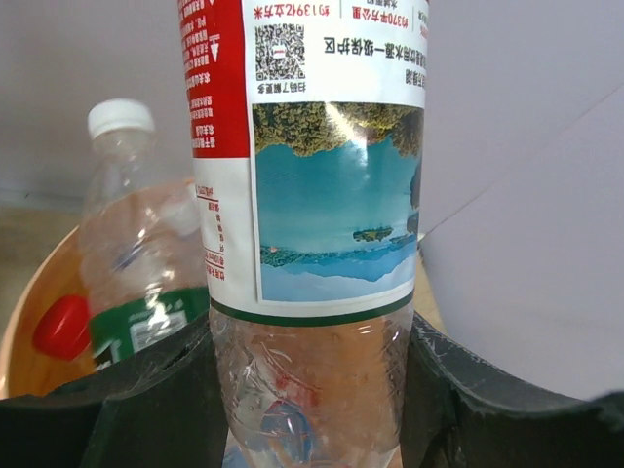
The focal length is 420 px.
Work out how far pixel (158, 164) is from the camera's viewpoint. Measure in meters. A rough figure will do.
Answer:
0.24
how far is it pixel (94, 213) to pixel (525, 148)
Measure in meters. A rough figure will do.
Answer:
0.57
Which one is more in the foreground, pixel (525, 148) or pixel (297, 119)?
Answer:
pixel (297, 119)
Now find how far pixel (327, 253) is from pixel (91, 134). Measure in meters. A rough figure will do.
Answer:
0.19
From this vantage point, how far off is pixel (171, 184) in meters? A rough figure will do.
Answer:
0.24
Camera-to-pixel (327, 253) range in meters? A rough figure will do.
Answer:
0.09
Length of the straight line joining pixel (297, 119) and pixel (171, 184) in meters? A rough figure will do.
Answer:
0.17
distance camera pixel (91, 134)
Measure in meters. A rough figure will do.
Answer:
0.23
